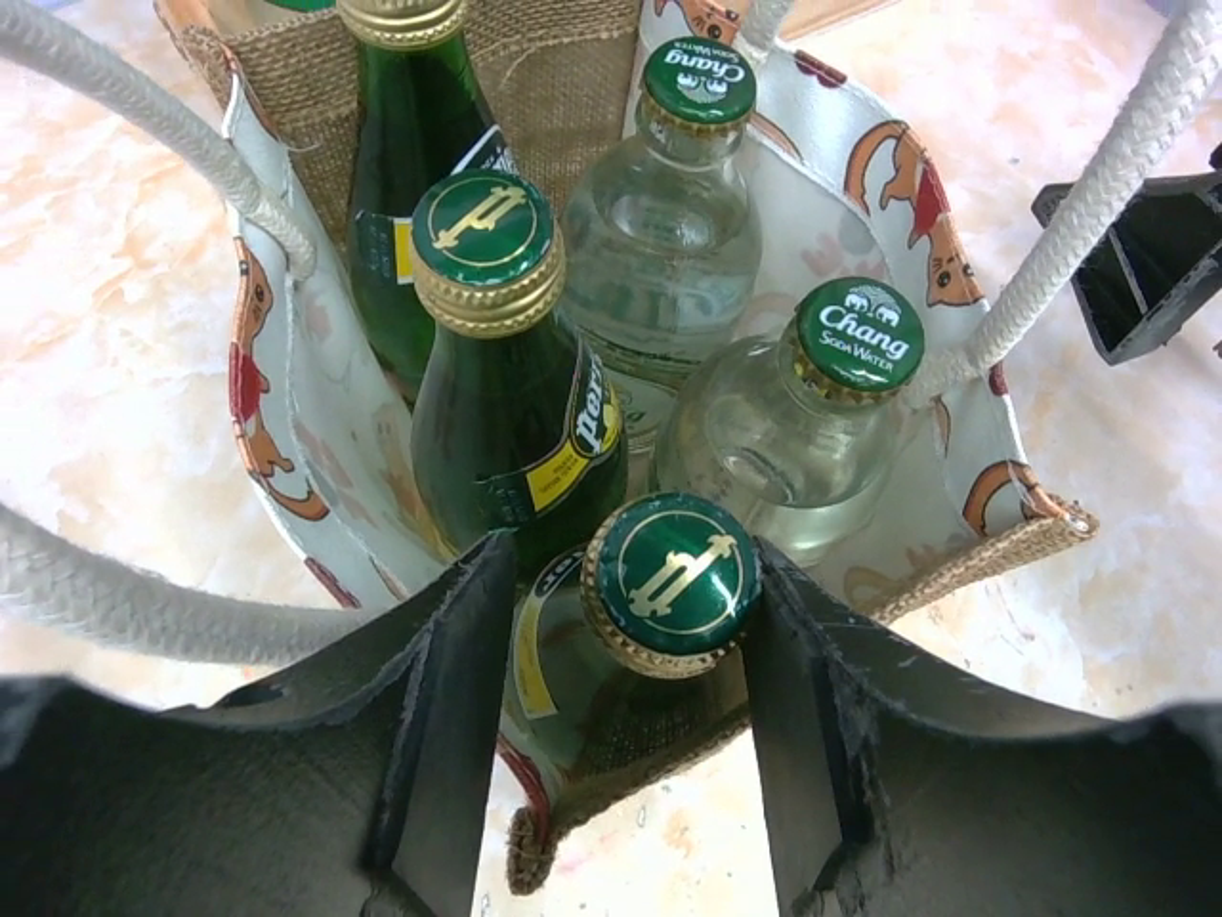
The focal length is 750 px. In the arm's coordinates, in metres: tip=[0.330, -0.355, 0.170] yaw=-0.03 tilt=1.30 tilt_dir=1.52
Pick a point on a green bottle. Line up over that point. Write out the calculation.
Green bottle: at (625, 625)
Where the gripper would land: (625, 555)
Gap right in the image ~ -0.002 m
Gap up in the image ~ -0.021 m
Image right, in the arm's axes = (cos(yaw), sin(yaw)) = (cos(-0.03), sin(-0.03)) = (1.000, -0.030)
Image up, in the arm's axes = (-sin(yaw), cos(yaw)) = (0.030, 1.000)
Move = gap right * image right + gap up * image up = -0.002 * (1.000, -0.030) + (-0.021) * (0.030, 1.000) = (-0.003, -0.021) m
Goal = tip + move = (0.330, -0.355) + (-0.003, -0.021) = (0.327, -0.376) m
Length of the move = sqrt((-0.003)**2 + (-0.021)**2) = 0.021 m
Lined up before moving (within 0.02 m)? 0.021 >= 0.02, so no
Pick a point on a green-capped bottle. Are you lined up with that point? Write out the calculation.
Green-capped bottle: at (520, 425)
Where the gripper would land: (625, 555)
Gap right in the image ~ -0.024 m
Gap up in the image ~ 0.033 m
Image right, in the arm's axes = (cos(yaw), sin(yaw)) = (cos(-0.03), sin(-0.03)) = (1.000, -0.030)
Image up, in the arm's axes = (-sin(yaw), cos(yaw)) = (0.030, 1.000)
Move = gap right * image right + gap up * image up = -0.024 * (1.000, -0.030) + 0.033 * (0.030, 1.000) = (-0.023, 0.034) m
Goal = tip + move = (0.330, -0.355) + (-0.023, 0.034) = (0.307, -0.321) m
Length of the move = sqrt((-0.023)**2 + 0.034**2) = 0.041 m
Lined up (within 0.02 m)? 0.041 >= 0.02, so no
